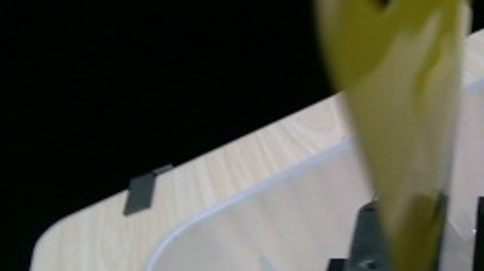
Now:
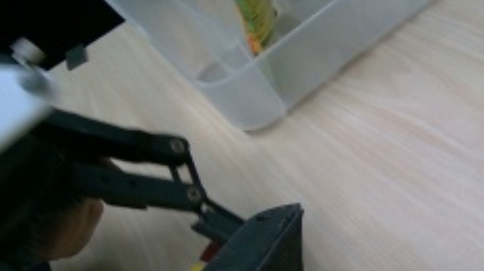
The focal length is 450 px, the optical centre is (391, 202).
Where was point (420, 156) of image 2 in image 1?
out of view
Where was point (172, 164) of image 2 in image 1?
moved
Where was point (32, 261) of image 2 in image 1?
out of view
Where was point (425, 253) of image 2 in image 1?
out of view
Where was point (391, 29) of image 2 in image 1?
out of view
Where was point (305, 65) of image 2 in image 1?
out of view
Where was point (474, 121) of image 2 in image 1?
out of view
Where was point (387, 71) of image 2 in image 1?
out of view
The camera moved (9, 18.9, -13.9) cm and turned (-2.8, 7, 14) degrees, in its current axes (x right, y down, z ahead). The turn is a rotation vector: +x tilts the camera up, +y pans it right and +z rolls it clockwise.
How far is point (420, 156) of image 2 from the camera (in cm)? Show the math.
Same point in image 1: out of view, so can't triangulate
Estimated depth ≈ 25.5 cm
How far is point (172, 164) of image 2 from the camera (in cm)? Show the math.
Same point in image 1: it moved, so can't triangulate
Estimated depth ≈ 20.4 cm
